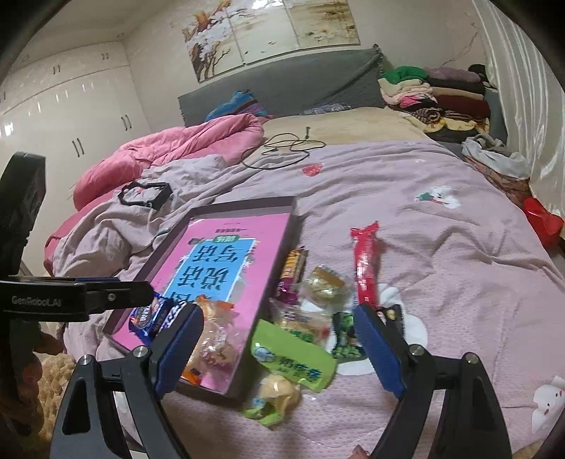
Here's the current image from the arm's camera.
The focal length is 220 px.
Relative to the camera, the spot at <280, 82> sits at a depth of one hundred sixty centimetres.
The range from the camera to the spot at <239, 313> is twenty-four centimetres.
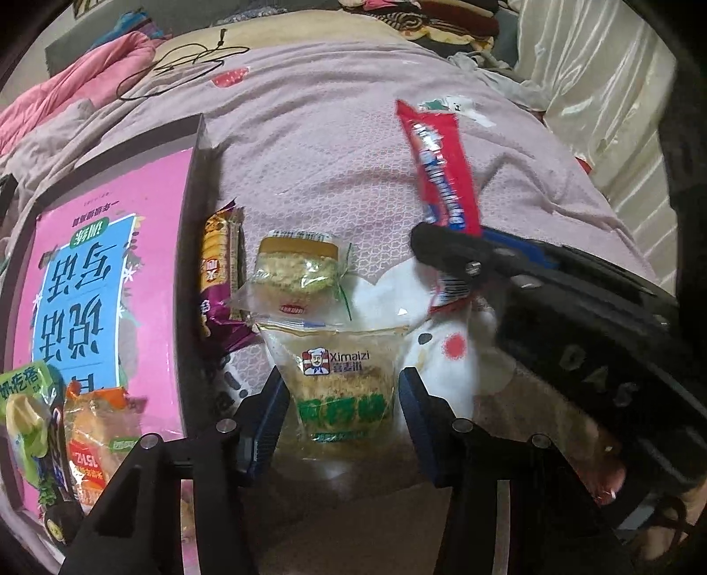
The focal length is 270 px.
Relative to the camera, the spot at <190, 206> sits at a depth of thirteen centimetres.
The range from the camera to the spot at <130, 437> is nine centimetres.
